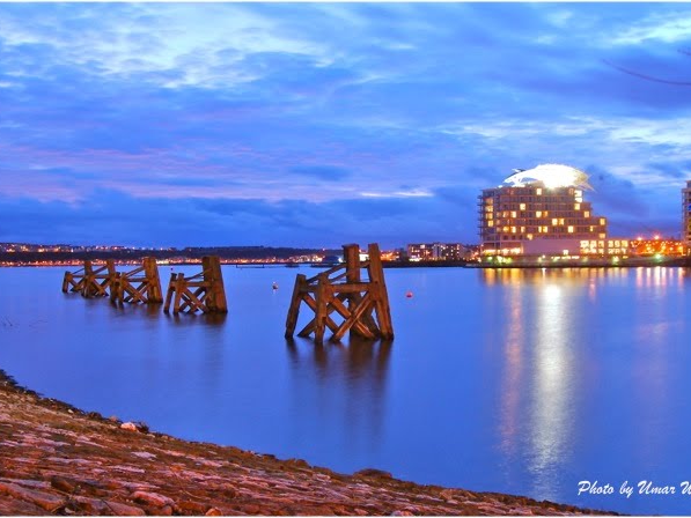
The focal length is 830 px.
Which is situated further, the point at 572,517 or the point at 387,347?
the point at 387,347

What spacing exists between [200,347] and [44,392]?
9.23 meters

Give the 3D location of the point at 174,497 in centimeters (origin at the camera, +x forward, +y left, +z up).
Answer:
(586, 121, -170)

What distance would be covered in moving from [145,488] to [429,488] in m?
4.01

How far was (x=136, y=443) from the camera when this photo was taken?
9253 mm

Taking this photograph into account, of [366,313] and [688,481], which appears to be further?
[366,313]

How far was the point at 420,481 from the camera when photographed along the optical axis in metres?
11.3

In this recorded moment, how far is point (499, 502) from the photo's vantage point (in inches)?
335

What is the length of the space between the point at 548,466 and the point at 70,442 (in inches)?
274

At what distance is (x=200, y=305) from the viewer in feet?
131

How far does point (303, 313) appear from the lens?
4724 cm

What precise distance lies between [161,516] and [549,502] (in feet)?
17.1

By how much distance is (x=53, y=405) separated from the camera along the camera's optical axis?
14.0 metres

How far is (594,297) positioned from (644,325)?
82.5 ft

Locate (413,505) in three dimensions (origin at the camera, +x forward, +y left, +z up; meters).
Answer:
(7.18, -0.59, -2.13)

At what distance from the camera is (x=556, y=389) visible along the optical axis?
64.3 feet

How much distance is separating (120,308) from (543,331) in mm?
23627

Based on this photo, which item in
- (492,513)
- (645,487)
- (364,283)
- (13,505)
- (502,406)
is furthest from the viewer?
(364,283)

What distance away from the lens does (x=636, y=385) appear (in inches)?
807

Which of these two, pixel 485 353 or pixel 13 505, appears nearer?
pixel 13 505

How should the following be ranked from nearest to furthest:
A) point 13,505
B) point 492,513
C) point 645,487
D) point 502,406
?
point 13,505
point 492,513
point 645,487
point 502,406

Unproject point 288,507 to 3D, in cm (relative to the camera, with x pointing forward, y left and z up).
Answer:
(627, 43, -188)

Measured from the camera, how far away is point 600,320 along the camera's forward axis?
4247 centimetres
